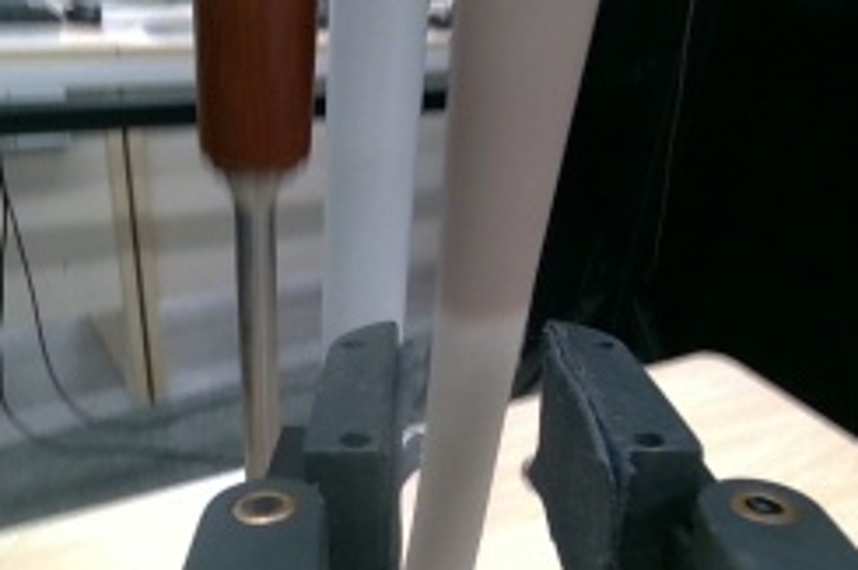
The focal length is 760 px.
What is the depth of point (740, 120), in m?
1.369
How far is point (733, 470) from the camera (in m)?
0.551
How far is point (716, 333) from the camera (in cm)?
151.0
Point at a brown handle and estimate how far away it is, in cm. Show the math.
Pixel: (236, 124)
Edge pixels: (197, 45), (313, 45)
Size in pixels = 313 - 197 = 116 px
Actual size ~ 1.7 cm
Depth = focal length * actual size / size in pixels = 760 * 1.7 / 116 = 11.1 cm
